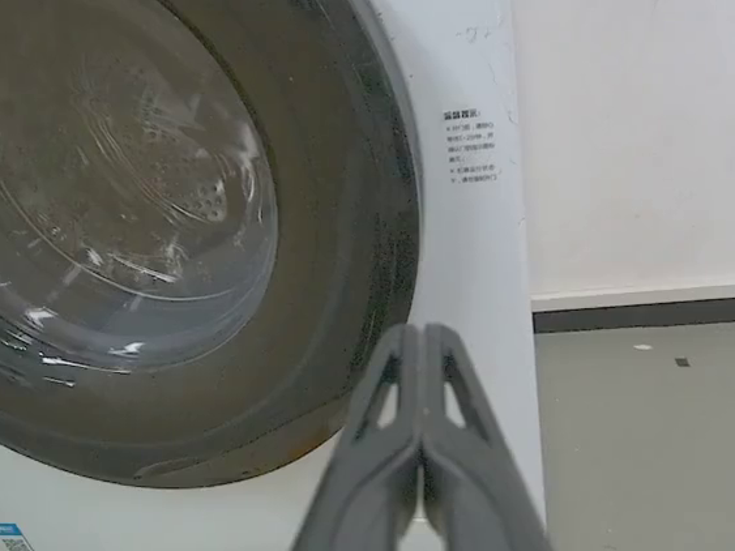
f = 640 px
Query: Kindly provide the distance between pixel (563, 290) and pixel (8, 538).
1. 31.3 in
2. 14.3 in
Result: 1
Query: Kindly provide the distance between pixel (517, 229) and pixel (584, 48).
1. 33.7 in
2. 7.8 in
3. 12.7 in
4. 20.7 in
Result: 4
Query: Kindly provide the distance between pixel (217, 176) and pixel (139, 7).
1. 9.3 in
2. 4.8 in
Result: 2
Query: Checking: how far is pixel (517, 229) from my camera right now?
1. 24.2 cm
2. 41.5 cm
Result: 2
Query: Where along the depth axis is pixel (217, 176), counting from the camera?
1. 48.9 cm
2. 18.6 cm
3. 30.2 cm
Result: 1
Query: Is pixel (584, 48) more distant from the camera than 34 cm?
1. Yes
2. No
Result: 1
